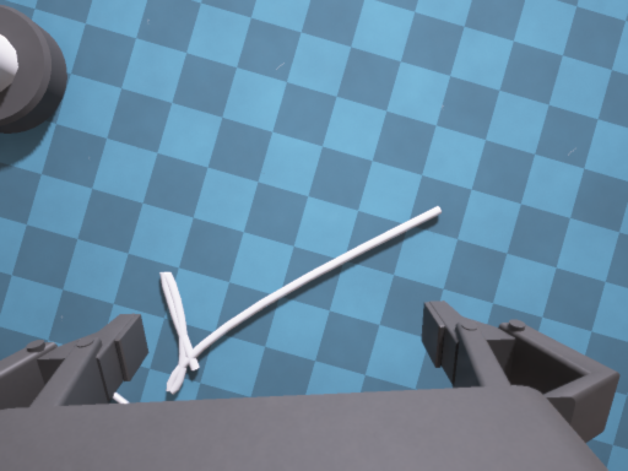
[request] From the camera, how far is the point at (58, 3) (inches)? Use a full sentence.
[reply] The point at (58, 3) has a depth from the camera of 11.0 inches.
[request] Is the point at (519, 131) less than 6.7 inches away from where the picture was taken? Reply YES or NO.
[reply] NO
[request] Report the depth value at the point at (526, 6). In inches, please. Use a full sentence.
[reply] The distance between the camera and the point at (526, 6) comes out to 11.1 inches.
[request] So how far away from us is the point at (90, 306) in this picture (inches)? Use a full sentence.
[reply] The point at (90, 306) is at a depth of 10.9 inches.
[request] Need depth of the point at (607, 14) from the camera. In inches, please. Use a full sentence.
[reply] Relative to the camera, the point at (607, 14) sits at a depth of 11.2 inches.
